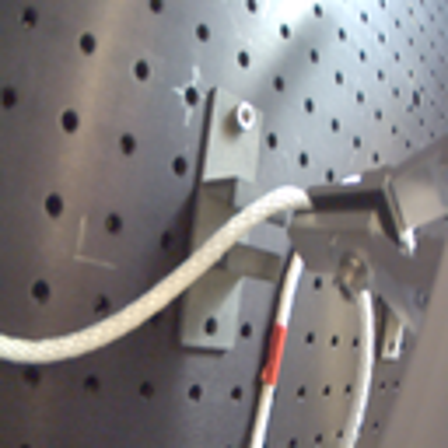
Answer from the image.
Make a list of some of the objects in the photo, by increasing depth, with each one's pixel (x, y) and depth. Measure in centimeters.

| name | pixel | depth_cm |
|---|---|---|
| gray metal bracket | [229, 162] | 16.6 |
| gray metal bracket | [390, 341] | 26.0 |

